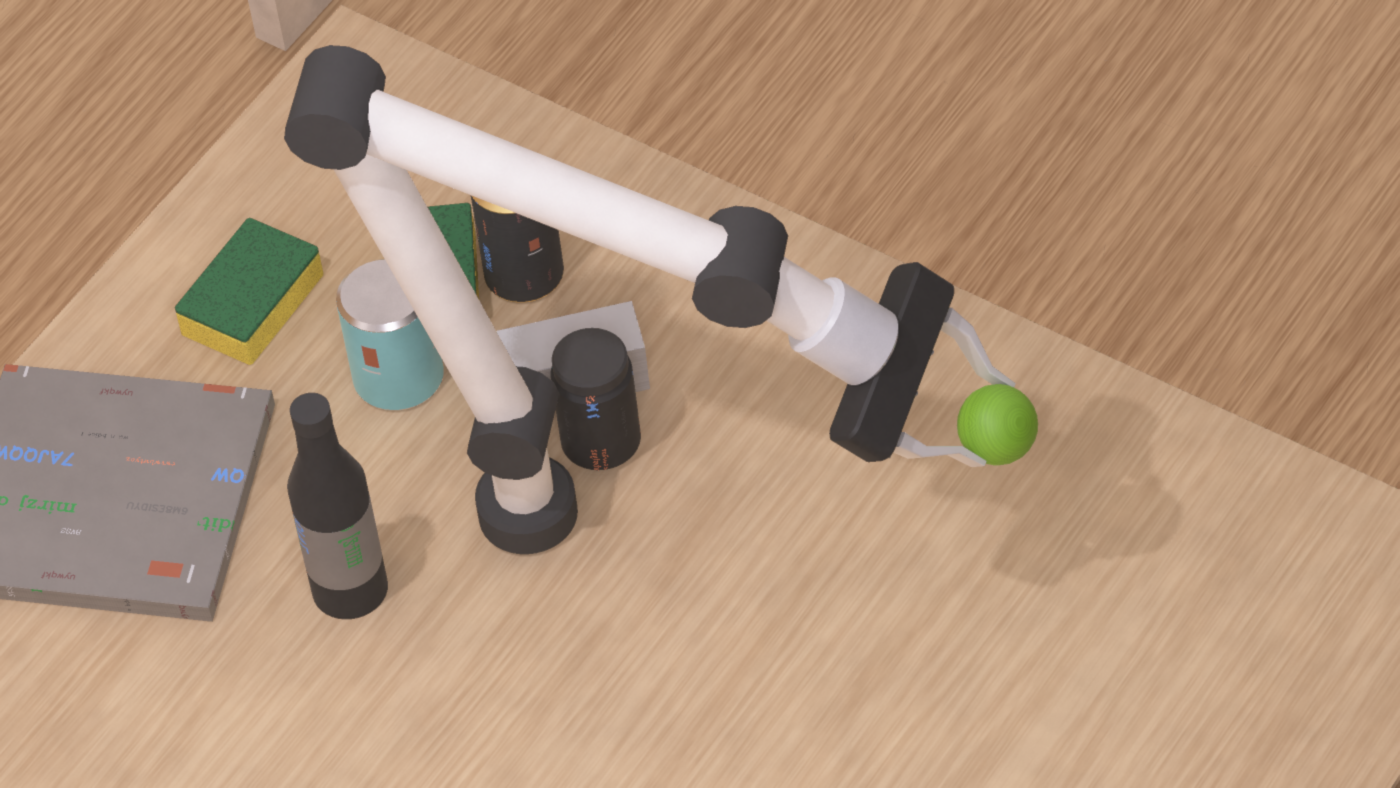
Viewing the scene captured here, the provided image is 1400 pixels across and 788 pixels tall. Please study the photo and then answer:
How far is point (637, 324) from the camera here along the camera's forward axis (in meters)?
3.531

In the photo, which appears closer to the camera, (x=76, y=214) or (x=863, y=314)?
(x=863, y=314)

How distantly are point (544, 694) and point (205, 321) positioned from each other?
0.450 m

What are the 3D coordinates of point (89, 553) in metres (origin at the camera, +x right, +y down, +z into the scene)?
(-0.478, 0.125, 3.472)

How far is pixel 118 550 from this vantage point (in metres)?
3.472

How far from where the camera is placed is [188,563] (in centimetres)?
346.0

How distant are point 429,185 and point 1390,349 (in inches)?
50.09

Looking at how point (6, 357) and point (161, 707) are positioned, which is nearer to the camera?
point (161, 707)

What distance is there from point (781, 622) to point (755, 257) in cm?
37.9

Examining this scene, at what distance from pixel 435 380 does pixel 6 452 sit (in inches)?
13.65

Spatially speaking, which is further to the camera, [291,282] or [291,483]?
[291,282]

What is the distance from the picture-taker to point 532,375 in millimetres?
3387

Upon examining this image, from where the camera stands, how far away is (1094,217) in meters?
4.693

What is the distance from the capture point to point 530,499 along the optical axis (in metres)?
3.436

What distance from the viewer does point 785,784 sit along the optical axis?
3323mm

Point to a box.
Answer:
(123, 488)

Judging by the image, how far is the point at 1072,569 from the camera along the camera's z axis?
11.238 feet

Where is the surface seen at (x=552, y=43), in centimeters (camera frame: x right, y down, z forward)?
(-16.3, -38.7, 489.6)

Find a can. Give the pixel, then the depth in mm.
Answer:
[386, 340], 3487 mm
